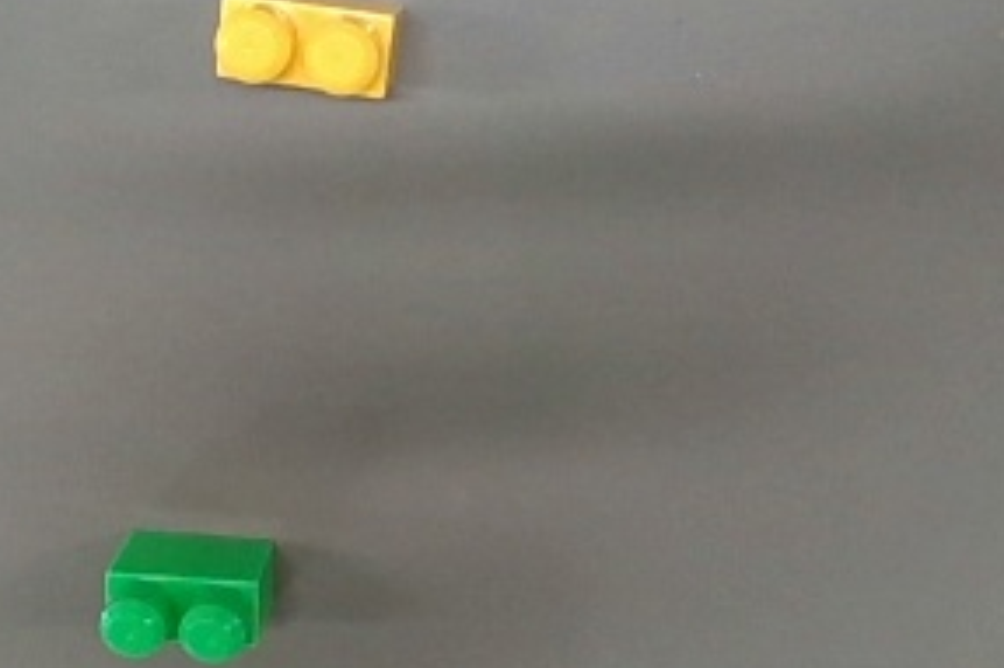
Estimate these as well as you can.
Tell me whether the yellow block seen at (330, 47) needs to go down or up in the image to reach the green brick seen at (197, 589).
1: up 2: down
2
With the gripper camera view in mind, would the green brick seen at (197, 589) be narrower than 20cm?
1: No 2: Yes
2
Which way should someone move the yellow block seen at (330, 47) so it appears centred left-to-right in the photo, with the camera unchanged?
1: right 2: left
1
